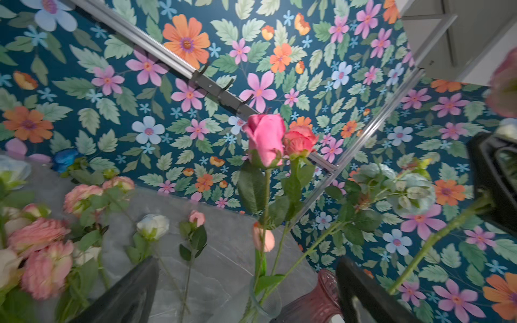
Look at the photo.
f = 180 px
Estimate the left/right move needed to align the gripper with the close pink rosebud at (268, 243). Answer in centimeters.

Right: 2.7 cm

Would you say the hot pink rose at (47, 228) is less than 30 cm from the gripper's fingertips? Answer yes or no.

No

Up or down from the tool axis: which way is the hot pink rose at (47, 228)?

Down

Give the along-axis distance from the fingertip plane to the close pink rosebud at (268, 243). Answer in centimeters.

12.7 cm

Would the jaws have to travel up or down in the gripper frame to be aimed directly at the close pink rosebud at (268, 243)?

Down

